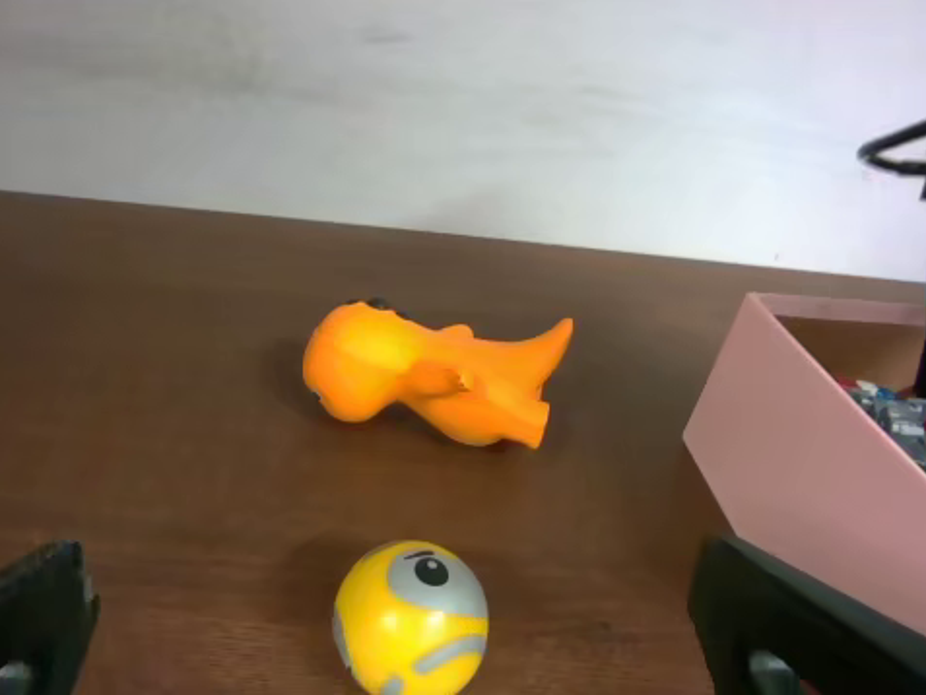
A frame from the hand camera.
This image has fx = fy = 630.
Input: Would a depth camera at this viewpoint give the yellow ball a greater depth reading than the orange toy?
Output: no
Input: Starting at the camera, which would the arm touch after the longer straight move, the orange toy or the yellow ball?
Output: the orange toy
